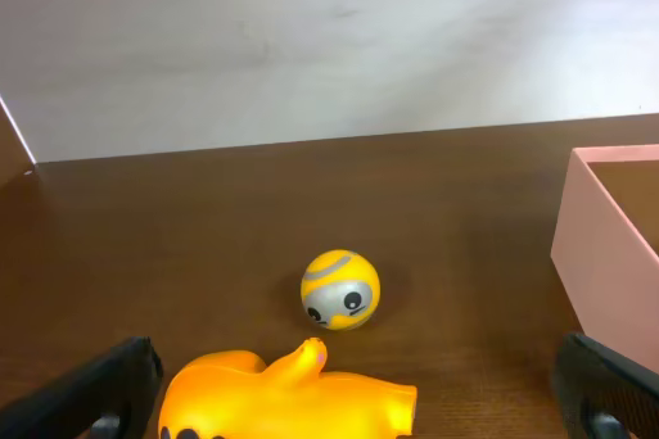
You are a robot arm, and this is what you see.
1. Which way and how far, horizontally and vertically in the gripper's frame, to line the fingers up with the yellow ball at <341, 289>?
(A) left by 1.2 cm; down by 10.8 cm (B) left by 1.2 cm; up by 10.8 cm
A
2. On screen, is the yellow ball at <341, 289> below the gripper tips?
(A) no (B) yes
A
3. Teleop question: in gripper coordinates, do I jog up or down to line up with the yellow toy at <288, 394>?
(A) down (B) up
A
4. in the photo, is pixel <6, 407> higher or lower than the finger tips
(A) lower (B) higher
A
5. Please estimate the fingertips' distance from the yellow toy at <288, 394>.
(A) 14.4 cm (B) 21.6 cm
A
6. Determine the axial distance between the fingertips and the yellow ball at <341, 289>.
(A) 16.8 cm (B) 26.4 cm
A
